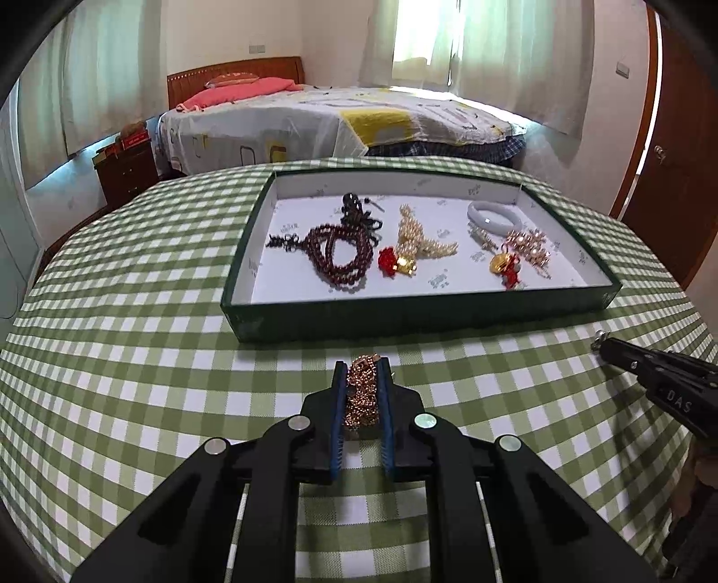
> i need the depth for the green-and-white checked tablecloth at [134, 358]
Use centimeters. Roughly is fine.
About 14 cm.
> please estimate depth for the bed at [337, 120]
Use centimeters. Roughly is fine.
It's 47 cm away.
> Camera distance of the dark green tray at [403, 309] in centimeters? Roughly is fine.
Its depth is about 15 cm.
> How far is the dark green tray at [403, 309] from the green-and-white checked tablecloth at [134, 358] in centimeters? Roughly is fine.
approx 19 cm
